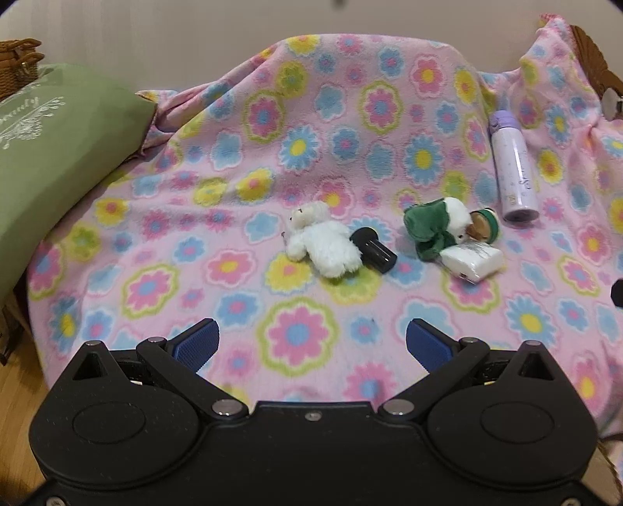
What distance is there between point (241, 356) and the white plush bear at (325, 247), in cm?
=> 13.8 cm
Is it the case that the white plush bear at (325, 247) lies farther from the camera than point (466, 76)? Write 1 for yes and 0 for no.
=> 0
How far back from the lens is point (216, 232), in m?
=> 0.360 m
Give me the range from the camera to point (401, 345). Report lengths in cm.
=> 22.3 cm
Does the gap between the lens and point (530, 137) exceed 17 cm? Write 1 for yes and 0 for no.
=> 1
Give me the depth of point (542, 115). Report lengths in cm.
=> 33.3 cm
